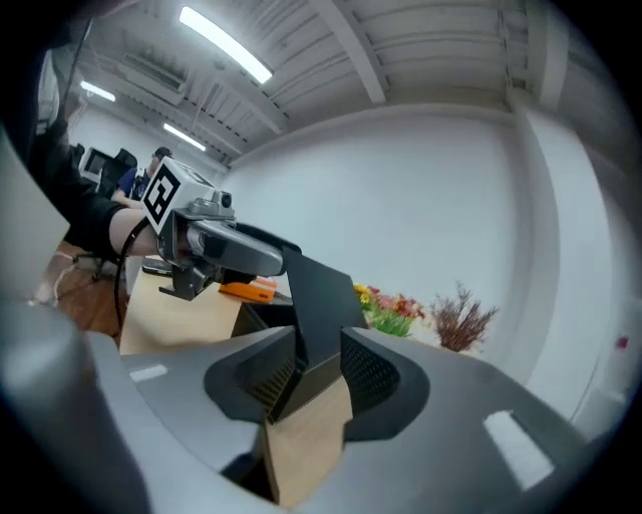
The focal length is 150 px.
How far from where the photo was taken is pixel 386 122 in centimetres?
114.8

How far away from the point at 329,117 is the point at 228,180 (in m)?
2.768

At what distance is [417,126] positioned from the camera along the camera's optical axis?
3.187 ft

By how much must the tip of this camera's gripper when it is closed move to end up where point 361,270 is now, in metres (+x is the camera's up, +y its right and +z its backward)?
(-0.069, 0.301, -0.963)

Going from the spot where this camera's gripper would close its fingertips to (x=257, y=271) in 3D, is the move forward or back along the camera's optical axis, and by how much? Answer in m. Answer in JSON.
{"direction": "forward", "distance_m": 0.023}

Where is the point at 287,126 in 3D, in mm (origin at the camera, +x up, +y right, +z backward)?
(2031, -536, -1979)

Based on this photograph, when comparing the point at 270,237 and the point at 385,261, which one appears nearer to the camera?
the point at 270,237

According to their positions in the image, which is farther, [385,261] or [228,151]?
[228,151]

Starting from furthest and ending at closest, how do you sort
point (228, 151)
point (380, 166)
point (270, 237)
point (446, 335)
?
point (228, 151)
point (380, 166)
point (446, 335)
point (270, 237)

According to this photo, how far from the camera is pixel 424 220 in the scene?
88.0 cm

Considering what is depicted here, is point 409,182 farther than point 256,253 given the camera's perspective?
Yes

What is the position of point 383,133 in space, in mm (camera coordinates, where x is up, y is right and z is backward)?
(1144, 594, -1149)

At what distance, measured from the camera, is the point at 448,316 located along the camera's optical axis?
0.386 meters

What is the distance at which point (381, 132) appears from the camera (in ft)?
3.815

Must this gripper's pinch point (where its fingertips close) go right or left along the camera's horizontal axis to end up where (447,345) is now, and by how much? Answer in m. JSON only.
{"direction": "right", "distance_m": 0.407}

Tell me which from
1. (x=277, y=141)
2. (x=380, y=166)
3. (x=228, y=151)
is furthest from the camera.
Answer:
(x=228, y=151)

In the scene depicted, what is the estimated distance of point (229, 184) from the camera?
2955 mm

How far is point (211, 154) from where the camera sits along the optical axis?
2.822 m

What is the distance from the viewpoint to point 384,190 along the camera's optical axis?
1.073 metres

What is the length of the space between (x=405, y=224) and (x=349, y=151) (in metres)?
0.950

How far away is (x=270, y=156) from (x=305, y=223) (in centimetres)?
161.6

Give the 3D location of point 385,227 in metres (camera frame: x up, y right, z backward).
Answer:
(0.189, 0.464, -1.026)

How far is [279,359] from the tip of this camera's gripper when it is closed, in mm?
34

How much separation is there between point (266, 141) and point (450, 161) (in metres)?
3.028

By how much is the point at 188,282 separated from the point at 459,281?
3.677 ft

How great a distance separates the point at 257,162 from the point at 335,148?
168.4cm

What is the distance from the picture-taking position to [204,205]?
141 millimetres
